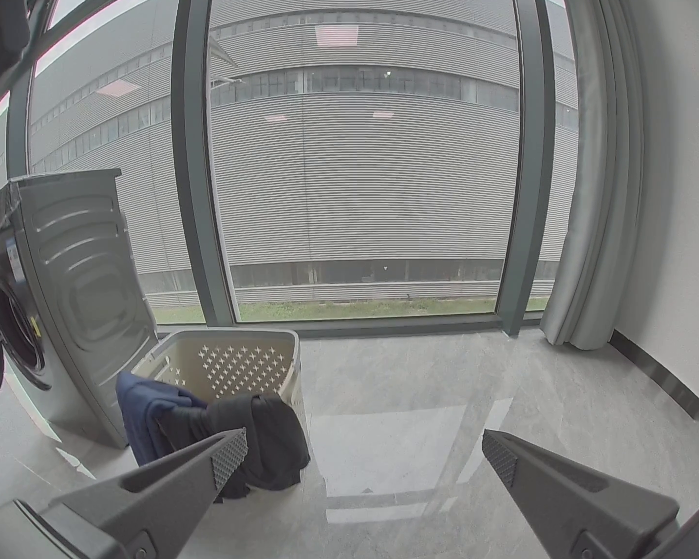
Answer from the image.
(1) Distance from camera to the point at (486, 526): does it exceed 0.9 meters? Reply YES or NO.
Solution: NO
